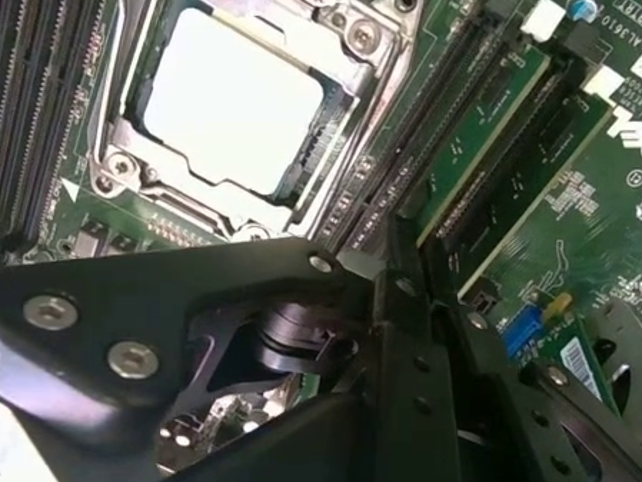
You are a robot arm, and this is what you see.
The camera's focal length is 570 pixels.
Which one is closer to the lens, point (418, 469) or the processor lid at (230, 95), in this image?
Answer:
Point (418, 469), it seems.
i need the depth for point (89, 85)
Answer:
The depth is 17.5 centimeters.
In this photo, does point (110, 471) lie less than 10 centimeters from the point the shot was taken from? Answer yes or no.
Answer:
yes
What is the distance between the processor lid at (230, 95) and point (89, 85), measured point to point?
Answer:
The distance is about 4.6 centimeters.
